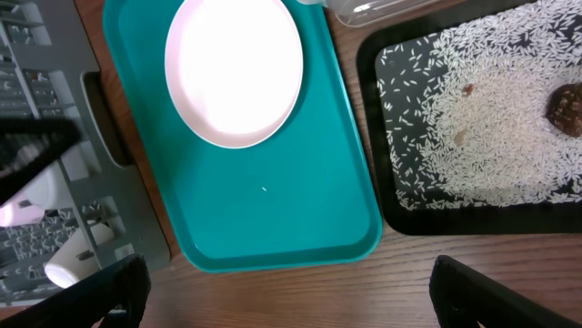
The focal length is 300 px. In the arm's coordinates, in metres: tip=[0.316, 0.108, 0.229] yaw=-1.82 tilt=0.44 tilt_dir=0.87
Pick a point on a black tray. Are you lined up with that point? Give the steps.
Black tray: pixel (542, 218)
Going straight down, the gripper lands at: (378, 148)
Offset right in the picture ≈ 0.143 m
Offset up in the picture ≈ -0.049 m
Picture right, in the arm's axes = (cos(yaw), sin(yaw)) = (cos(-1.82), sin(-1.82)) = (-0.247, -0.969)
Picture up, in the arm's axes = (-sin(yaw), cos(yaw)) = (0.969, -0.247)
Move = offset right × picture right + offset up × picture up = 0.143 × (-0.247, -0.969) + (-0.049) × (0.969, -0.247) = (-0.083, -0.126) m
New position = tip + move = (0.316, 0.108) + (-0.083, -0.126) = (0.233, -0.018) m
Length of the move = √((-0.083)² + (-0.126)²) = 0.151 m
Lined up (within 0.02 m)? 0.151 ≥ 0.02, so no
